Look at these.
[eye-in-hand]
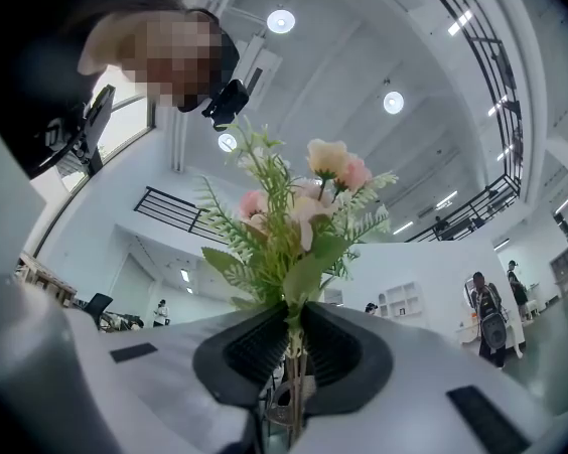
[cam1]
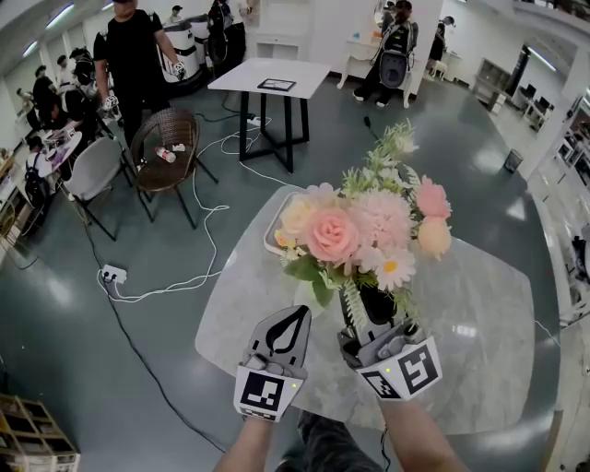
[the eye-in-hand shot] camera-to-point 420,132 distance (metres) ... 2.76
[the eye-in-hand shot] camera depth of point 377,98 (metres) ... 2.49
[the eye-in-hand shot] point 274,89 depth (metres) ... 2.69
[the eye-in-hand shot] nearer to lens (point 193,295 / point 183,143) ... point 183,143
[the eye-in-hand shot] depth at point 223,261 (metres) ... 0.12
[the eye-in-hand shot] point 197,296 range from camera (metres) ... 5.40
